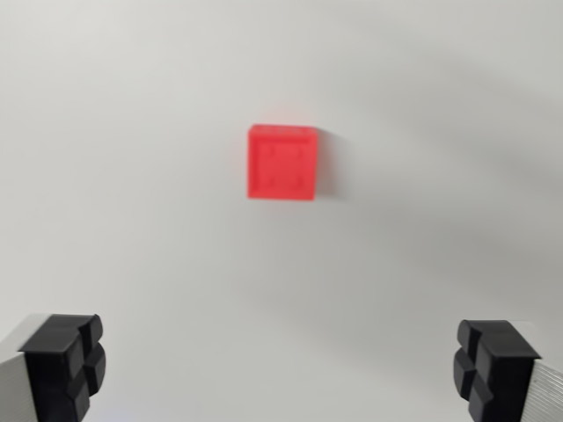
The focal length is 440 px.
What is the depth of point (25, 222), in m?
0.415
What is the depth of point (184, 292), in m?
0.434
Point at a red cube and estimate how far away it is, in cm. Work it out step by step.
Location: (282, 151)
Endpoints: (248, 161), (316, 163)
Size in the image = √((316 - 248)² + (163 - 161)²) = 68 px
Actual size ≈ 5.3 cm
Depth = focal length × actual size / size in the image = 440 × 5.3 / 68 = 34.3 cm
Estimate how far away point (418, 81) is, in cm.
38.0
